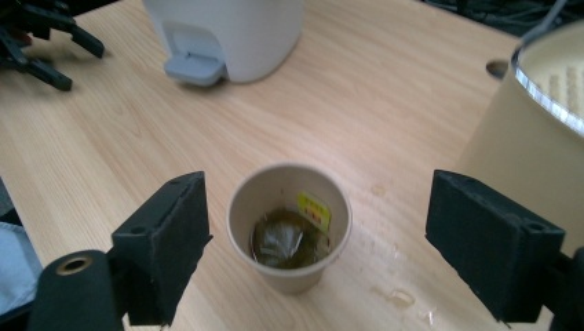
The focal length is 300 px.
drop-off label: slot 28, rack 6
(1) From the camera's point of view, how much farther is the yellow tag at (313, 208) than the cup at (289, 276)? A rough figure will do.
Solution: About 6 cm
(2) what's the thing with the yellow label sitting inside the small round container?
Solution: it looks like a tea bag.
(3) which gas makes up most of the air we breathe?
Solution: nitrogen makes up most of the air.
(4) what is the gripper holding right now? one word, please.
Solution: nothing
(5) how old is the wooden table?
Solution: i can't tell the table's age from a photo.
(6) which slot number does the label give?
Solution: the label says slot 28.
